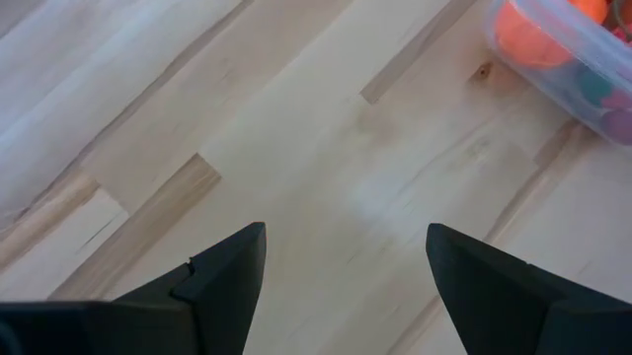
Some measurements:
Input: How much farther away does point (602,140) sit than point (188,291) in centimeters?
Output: 14.4
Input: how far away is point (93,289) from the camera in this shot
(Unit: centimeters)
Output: 18.1
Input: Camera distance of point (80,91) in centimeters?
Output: 19.0
